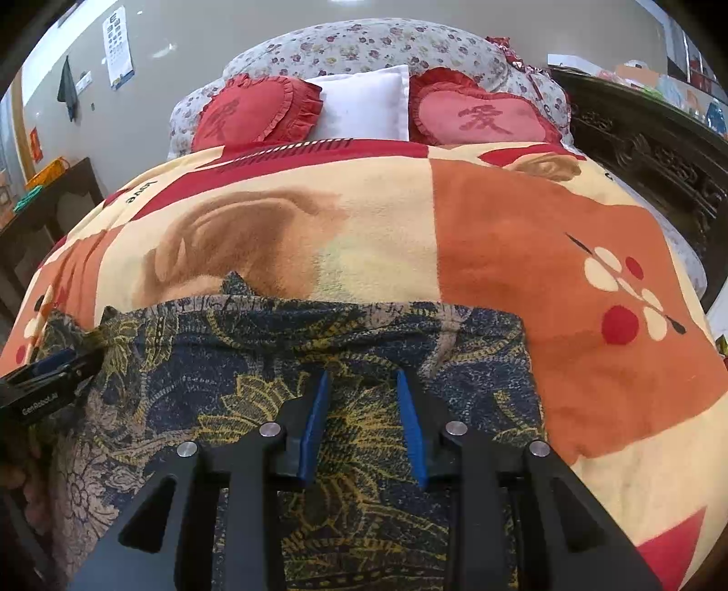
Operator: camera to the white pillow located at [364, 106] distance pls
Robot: 532 mm
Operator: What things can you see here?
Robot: Patterned dark cloth, colorful blanket, pillows, dark carved furniture, paper on the wall, gripper jaws
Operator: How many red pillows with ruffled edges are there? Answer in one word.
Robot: Two
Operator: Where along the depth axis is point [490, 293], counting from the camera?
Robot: 145 mm
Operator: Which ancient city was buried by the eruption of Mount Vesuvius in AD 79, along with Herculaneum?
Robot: Pompeii
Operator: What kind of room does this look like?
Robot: It looks like a bedroom, with a bed covered in a patterned blanket.
